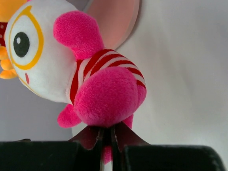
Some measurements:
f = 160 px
Operator: the shelf at (116, 18) further from lens than the held toy at (65, 64)
Robot: Yes.
Operator: the spot at (196, 127) further from lens than the yellow toy at (1, 9)
Robot: Yes.
Operator: the spot at (110, 76) further from lens than the spot at (119, 65)
Robot: No.
Operator: the spot at (197, 46) further from lens than the spot at (81, 44)
Robot: Yes.
Operator: please estimate depth for the spot at (47, 6)
In cm, please. Leave out the unit.
Robot: 13.4
